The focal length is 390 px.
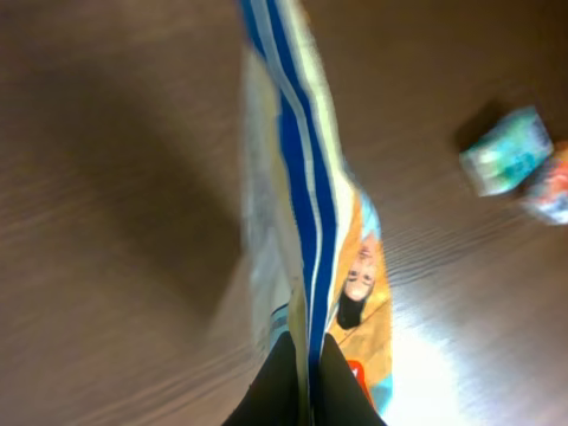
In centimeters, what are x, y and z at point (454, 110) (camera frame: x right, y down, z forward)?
(17.3, -10.3, 37.7)

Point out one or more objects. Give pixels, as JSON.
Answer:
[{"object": "bag", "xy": [305, 225]}]

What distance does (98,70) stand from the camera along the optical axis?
0.29 m

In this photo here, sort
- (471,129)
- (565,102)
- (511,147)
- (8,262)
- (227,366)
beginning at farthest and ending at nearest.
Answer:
(565,102)
(471,129)
(511,147)
(227,366)
(8,262)

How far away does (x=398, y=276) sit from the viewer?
0.36 metres

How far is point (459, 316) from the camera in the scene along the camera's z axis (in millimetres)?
386

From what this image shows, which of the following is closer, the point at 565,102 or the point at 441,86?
the point at 441,86

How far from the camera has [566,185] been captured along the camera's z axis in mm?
369

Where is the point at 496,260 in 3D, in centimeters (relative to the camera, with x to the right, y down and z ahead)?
(22.7, 5.1, 39.6)

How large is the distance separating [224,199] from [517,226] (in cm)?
31.6

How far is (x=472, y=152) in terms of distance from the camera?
360 millimetres

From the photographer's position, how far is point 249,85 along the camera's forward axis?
0.32m

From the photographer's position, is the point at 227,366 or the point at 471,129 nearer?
the point at 227,366

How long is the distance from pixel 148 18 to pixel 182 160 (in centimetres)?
11.1

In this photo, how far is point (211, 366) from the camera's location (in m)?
0.32

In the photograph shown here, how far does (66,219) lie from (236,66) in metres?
0.17

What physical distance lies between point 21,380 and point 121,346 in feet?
0.22

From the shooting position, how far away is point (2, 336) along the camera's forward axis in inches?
11.02
